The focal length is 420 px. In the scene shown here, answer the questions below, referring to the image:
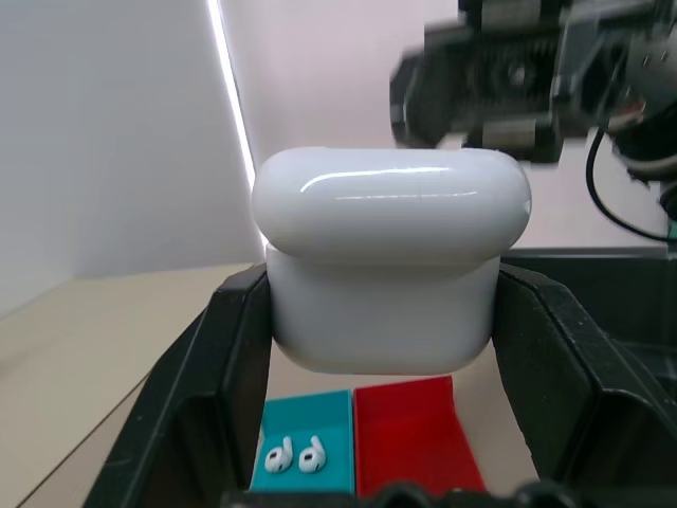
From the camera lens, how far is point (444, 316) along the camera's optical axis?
3.42 inches

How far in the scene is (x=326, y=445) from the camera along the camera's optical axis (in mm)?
294

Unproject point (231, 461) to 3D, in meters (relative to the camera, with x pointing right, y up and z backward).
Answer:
(-0.017, -0.033, -0.067)

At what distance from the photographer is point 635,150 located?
258 millimetres

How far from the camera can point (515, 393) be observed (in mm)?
82

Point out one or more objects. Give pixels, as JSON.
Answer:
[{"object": "bright vertical strip", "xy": [239, 127]}]

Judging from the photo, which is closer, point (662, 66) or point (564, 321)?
point (564, 321)

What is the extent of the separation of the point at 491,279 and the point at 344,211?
3.6 cm

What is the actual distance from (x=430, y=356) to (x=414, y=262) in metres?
0.024

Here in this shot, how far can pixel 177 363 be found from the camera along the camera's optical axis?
0.065 meters

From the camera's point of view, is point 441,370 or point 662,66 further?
point 662,66

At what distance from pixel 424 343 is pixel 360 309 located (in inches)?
0.61

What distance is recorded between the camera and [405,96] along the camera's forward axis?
14.2 centimetres

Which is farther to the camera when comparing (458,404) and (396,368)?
(458,404)

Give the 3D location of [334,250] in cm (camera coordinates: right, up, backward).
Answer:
(0.0, 0.1, -7.6)

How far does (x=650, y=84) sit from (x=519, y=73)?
9.8 centimetres

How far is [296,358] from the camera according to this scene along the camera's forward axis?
93 millimetres

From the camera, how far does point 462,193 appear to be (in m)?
0.070
